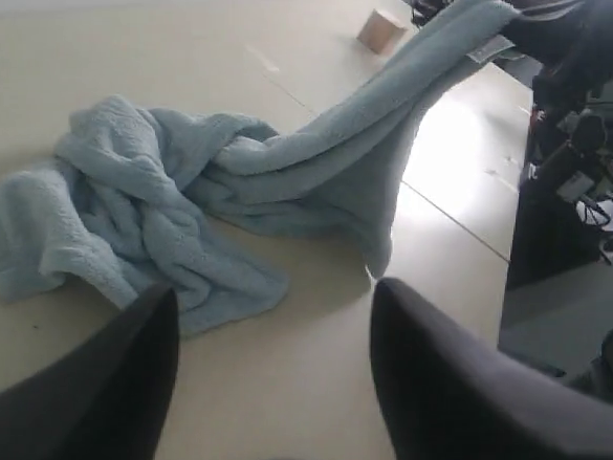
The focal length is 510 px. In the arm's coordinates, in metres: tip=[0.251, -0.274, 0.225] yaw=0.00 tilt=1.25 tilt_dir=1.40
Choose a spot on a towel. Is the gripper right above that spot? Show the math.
Towel: at (152, 205)
Spot straight below the gripper: below the image
Offset right in the image ~ -0.009 m
Offset up in the image ~ 0.256 m
Image right, in the arm's axes = (cos(yaw), sin(yaw)) = (cos(0.00), sin(0.00)) = (1.000, 0.000)
Image up, in the arm's axes = (-sin(yaw), cos(yaw)) = (0.000, 1.000)
Move = offset right * image right + offset up * image up = -0.009 * (1.000, 0.000) + 0.256 * (0.000, 1.000) = (-0.009, 0.256) m
Goal = tip + move = (0.251, -0.274) + (-0.009, 0.256) = (0.242, -0.018) m
Distance to move = sqrt((-0.009)**2 + 0.256**2) = 0.256 m
Lined up (within 0.02 m)? 0.256 >= 0.02, so no
